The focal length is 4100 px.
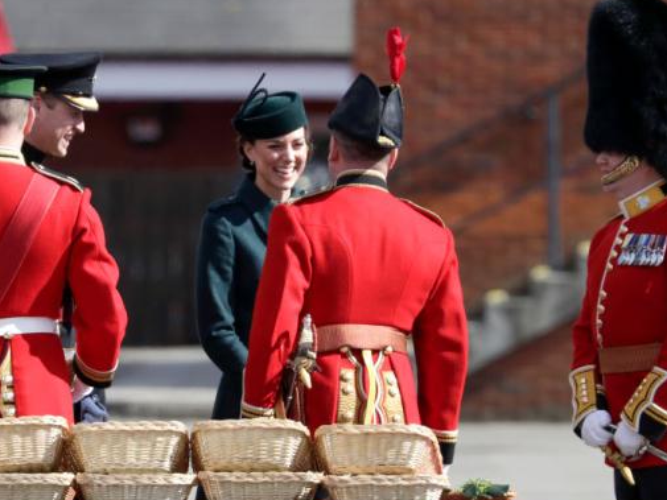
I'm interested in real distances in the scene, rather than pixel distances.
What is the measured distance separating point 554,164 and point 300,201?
18108 millimetres

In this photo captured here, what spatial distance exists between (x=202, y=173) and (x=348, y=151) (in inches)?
1322

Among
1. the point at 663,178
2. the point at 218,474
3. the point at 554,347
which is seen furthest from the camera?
the point at 554,347

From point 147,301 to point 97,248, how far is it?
34.4 meters

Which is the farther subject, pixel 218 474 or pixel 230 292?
pixel 230 292

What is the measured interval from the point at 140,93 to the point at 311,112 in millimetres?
1865

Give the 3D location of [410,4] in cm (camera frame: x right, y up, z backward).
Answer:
(58, 187, -3119)

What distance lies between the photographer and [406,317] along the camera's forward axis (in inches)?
475

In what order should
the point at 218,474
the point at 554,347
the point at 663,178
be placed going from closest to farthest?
the point at 218,474 → the point at 663,178 → the point at 554,347

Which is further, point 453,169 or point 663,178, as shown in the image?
point 453,169

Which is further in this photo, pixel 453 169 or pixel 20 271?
pixel 453 169

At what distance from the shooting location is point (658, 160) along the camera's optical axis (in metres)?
12.7

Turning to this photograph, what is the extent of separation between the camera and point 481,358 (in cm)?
2946

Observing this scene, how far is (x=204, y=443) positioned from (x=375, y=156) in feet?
6.45

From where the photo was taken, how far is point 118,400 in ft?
105

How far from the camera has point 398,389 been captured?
1203 centimetres

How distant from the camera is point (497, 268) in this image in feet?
103

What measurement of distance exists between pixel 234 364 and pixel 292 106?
0.88 m

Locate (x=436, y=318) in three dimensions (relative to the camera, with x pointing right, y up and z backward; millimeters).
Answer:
(304, -203, -12139)

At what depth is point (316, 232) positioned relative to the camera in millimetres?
11915

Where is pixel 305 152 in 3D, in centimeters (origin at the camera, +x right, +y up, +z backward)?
(-9, 33, -1380)

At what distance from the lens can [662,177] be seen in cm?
1270

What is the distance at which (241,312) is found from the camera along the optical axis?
13.8 meters
